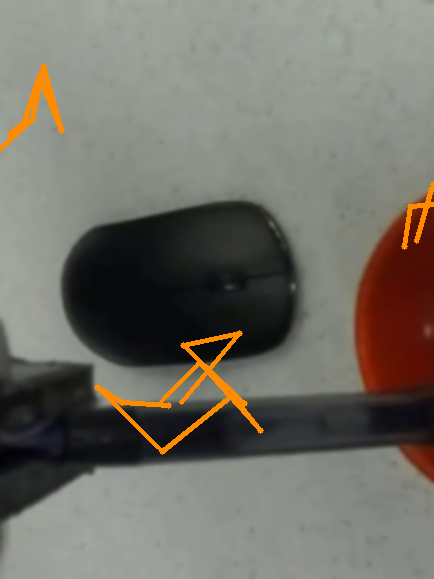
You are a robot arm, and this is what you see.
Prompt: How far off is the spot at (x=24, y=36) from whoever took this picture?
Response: 426 millimeters

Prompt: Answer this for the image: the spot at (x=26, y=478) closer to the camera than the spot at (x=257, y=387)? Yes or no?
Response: yes

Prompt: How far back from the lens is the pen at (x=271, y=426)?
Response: 162 millimeters

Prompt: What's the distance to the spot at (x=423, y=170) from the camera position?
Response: 330 millimeters

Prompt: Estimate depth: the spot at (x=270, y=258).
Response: 359 millimeters

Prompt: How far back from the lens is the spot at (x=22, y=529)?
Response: 478 millimeters

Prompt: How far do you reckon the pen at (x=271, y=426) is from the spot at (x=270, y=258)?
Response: 200 millimeters

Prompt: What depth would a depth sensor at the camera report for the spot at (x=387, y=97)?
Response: 333 millimeters

